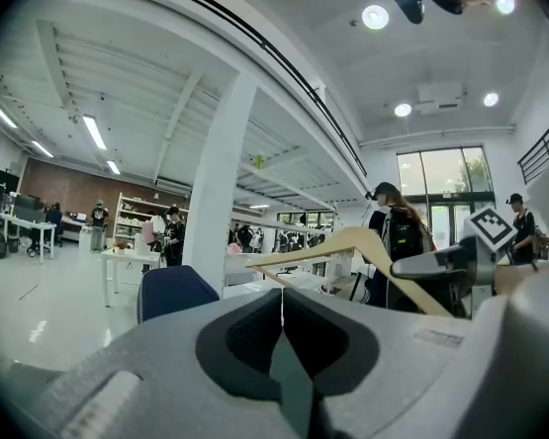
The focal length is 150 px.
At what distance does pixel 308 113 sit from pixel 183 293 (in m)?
2.263

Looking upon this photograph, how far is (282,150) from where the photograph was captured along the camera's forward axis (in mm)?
2680

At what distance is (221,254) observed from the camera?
3.109 ft

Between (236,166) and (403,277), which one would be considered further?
(236,166)

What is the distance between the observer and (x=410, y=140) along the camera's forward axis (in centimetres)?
354.2

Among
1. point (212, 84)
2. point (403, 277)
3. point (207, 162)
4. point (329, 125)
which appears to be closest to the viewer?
point (403, 277)

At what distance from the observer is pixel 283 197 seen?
2166 mm

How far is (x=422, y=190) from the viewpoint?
362.2 cm

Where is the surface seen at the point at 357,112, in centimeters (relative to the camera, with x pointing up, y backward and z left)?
(363.6, -391.0, -276.2)

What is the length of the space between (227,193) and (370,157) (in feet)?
19.020

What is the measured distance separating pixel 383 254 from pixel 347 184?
11.275 ft

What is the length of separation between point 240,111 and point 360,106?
488.6 cm

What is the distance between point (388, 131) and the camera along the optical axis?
4026 mm

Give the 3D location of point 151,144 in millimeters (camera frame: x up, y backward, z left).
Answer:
(1564, -2502, 2648)

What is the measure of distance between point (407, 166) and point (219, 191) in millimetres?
6152

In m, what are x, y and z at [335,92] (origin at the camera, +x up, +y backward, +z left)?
(3.382, -3.010, -1.581)

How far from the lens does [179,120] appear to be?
190.7cm

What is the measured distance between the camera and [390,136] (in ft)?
13.078

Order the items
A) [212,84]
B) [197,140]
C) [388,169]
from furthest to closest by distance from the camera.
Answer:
1. [388,169]
2. [197,140]
3. [212,84]

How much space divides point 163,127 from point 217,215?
2.449 m

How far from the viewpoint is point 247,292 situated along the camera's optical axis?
1.646 metres

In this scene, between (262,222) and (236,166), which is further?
(262,222)

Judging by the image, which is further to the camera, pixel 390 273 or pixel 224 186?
pixel 224 186
